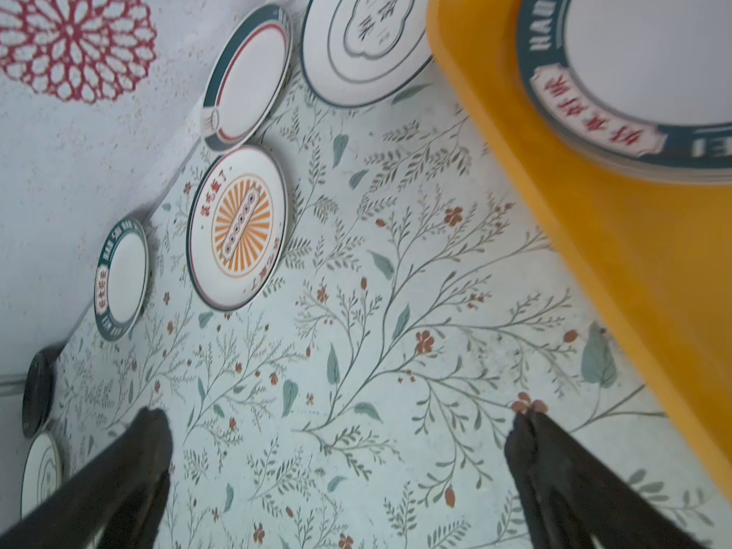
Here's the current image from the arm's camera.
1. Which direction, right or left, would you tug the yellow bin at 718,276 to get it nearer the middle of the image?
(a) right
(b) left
(b)
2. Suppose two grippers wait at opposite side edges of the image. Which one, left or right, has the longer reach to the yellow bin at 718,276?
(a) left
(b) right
(a)
